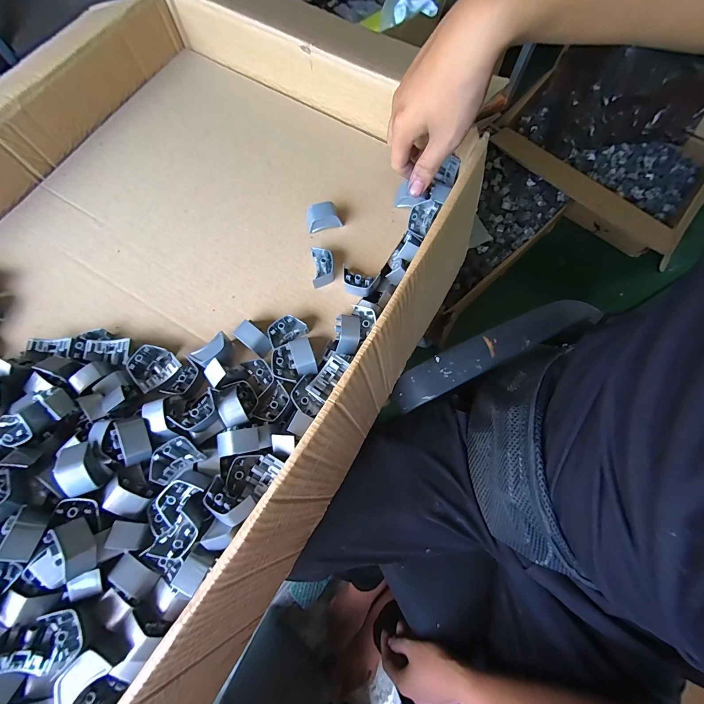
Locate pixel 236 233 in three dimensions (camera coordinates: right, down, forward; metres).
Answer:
(-0.129, -0.132, 0.367)

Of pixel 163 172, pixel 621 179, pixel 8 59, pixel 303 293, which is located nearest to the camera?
pixel 303 293

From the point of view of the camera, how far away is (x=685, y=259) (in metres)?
1.240

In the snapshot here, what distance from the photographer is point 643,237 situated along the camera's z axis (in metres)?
1.054

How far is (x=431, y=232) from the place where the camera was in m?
0.297

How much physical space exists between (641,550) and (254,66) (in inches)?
24.77

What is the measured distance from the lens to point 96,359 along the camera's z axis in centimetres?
31.0

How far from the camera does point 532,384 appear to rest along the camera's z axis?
369 mm

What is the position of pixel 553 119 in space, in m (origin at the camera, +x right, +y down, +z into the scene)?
(0.758, -0.875, 1.243)

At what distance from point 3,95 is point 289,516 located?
507 millimetres

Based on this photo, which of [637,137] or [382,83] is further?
[637,137]

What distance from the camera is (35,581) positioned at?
0.756ft

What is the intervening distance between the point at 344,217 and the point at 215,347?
19.8cm

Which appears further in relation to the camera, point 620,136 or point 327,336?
point 620,136

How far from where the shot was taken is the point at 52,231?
364 mm

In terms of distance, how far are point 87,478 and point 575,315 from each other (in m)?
0.562

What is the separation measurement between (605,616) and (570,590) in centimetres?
3.8

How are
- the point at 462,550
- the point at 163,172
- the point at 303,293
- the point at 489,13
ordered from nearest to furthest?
1. the point at 489,13
2. the point at 303,293
3. the point at 163,172
4. the point at 462,550

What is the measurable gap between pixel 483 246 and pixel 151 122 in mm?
899

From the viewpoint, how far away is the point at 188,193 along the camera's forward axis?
38.2cm

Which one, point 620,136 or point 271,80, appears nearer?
point 271,80

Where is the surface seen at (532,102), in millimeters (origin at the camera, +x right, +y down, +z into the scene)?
(671, -929, 1226)

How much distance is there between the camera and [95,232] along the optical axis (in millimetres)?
368
